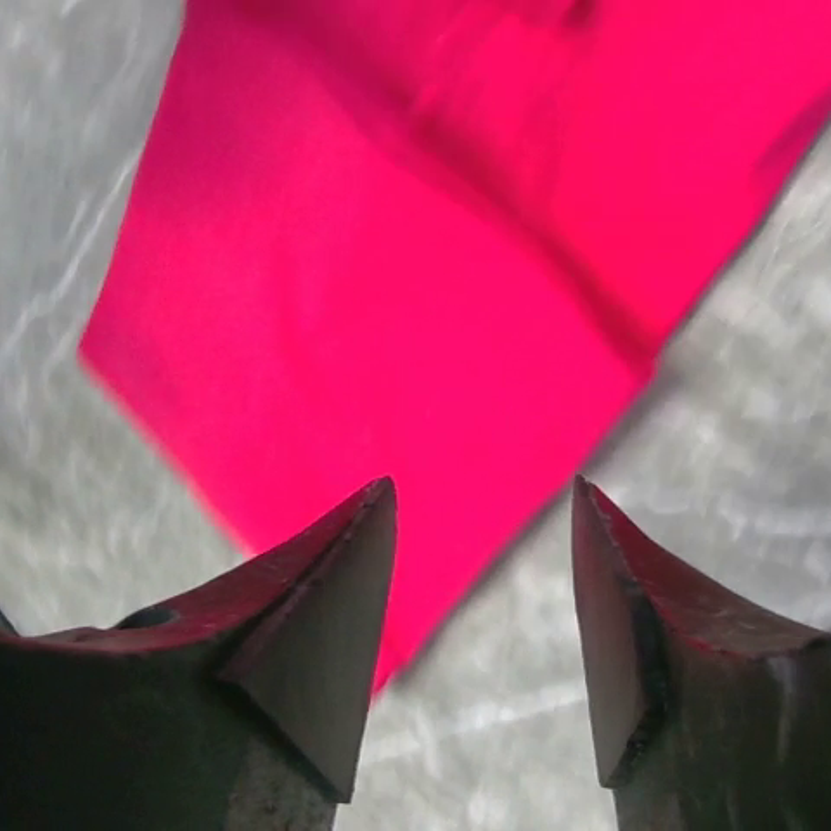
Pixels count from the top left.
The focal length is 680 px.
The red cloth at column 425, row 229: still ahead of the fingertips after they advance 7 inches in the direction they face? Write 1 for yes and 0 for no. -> 0
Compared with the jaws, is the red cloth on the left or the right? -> left
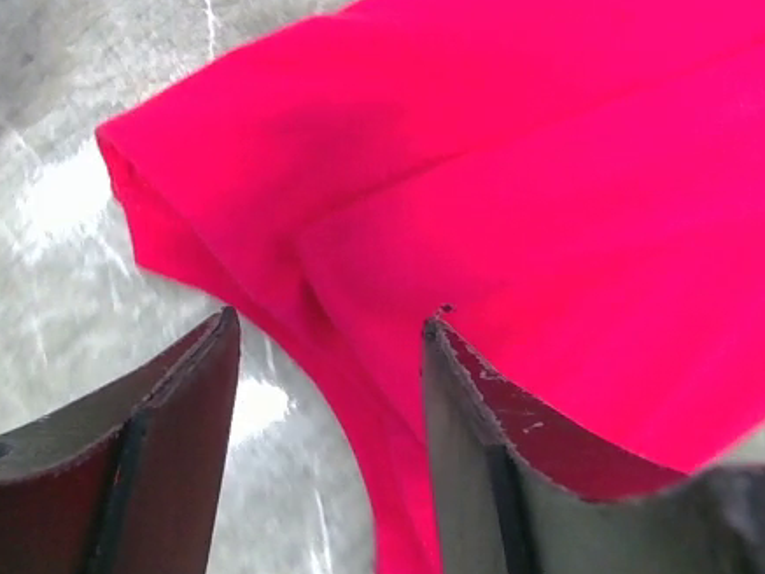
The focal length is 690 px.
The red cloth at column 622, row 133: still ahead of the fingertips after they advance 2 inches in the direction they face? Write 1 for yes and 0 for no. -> 1
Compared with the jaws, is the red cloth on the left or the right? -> right
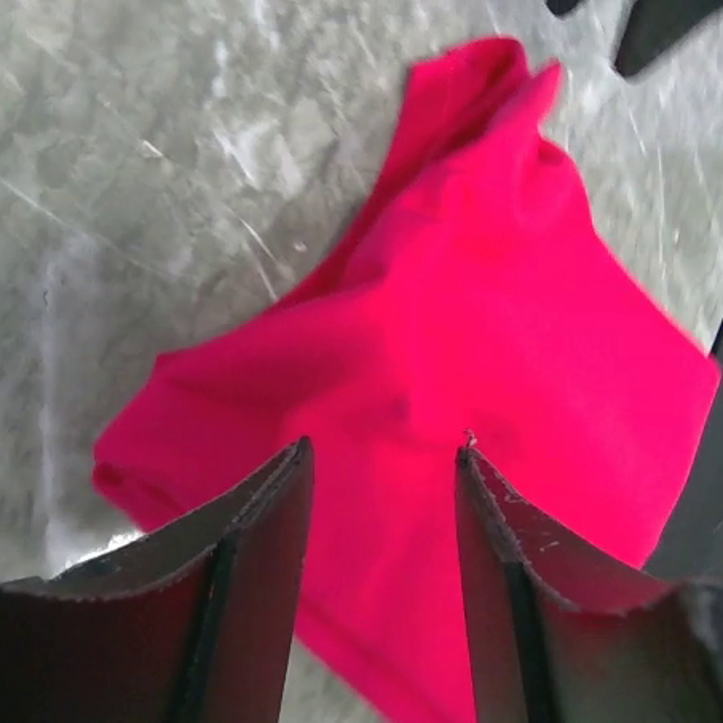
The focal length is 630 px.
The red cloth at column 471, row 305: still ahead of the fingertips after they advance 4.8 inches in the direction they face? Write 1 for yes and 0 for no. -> 0
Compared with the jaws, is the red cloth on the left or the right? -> right
